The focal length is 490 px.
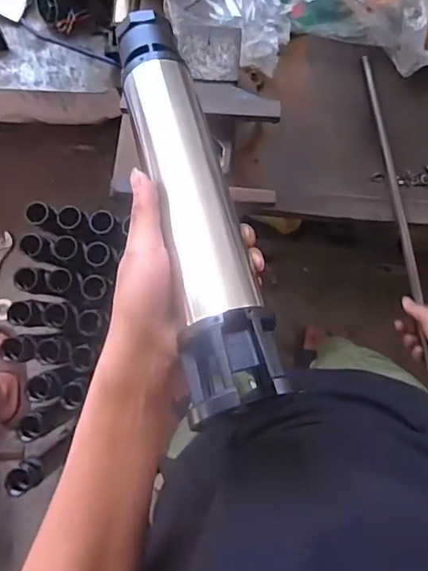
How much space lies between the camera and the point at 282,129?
797 mm

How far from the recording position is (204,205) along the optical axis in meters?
0.355

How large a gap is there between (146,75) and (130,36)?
0.167ft

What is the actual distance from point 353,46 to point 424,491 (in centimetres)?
68.9

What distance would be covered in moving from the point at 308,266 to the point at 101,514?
1.223m

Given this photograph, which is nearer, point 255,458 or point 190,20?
point 255,458

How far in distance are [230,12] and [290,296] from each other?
976 mm

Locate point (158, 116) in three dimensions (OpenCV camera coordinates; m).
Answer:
(-0.046, -0.143, 0.393)

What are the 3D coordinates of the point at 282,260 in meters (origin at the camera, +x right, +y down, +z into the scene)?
(0.217, -0.090, 1.525)

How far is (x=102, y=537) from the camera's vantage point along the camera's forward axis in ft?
1.145

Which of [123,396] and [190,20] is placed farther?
[190,20]

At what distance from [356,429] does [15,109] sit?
1261mm

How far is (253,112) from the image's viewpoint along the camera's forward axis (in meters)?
0.593

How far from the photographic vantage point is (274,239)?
1.511 metres

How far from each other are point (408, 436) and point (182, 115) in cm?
33.4

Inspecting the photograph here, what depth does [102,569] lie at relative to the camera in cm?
35.4

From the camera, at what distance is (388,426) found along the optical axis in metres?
0.441

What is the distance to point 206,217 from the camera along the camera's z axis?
35.1 centimetres

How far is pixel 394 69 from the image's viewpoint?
2.521 feet

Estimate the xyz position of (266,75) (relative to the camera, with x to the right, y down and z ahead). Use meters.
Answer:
(0.089, -0.354, 0.766)
